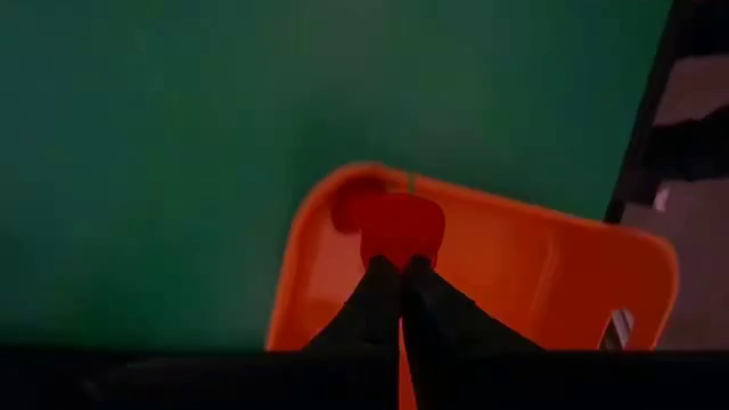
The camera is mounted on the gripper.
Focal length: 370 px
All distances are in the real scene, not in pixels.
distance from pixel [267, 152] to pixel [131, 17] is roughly 9.8 cm
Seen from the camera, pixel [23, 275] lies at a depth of 21.4 cm.
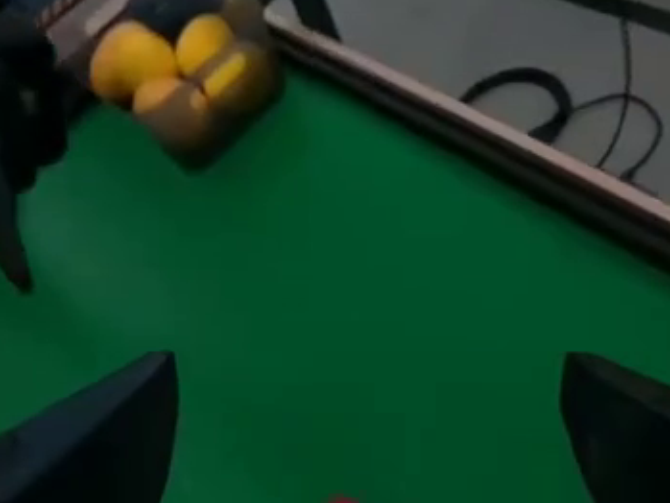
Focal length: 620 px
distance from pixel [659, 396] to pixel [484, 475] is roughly 27.3 cm
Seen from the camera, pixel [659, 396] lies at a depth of 8.6 cm.
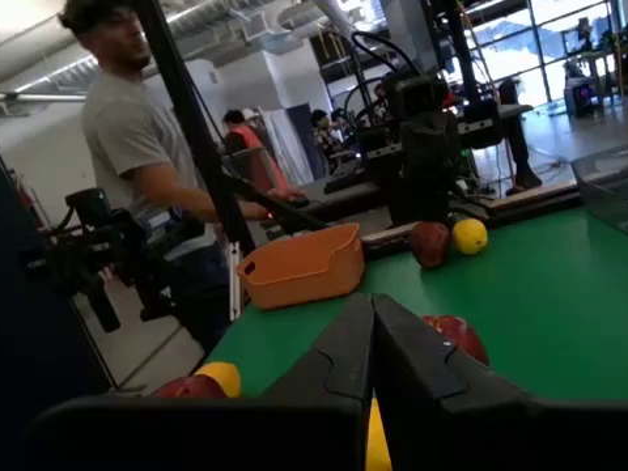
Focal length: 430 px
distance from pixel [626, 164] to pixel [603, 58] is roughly 486.4 cm
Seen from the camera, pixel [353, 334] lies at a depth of 8.0 cm.
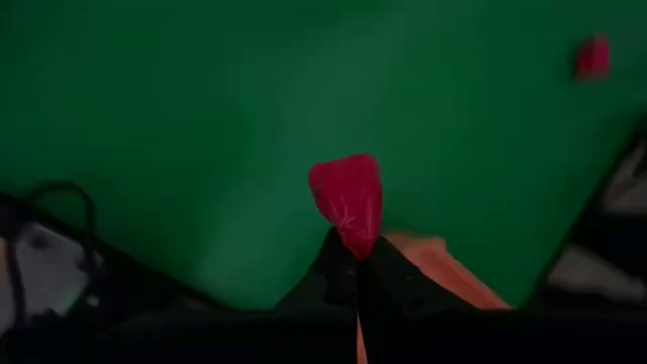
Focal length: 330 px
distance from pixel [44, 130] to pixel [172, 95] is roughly 8.8 cm
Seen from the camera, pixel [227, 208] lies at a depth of 27.0 cm.
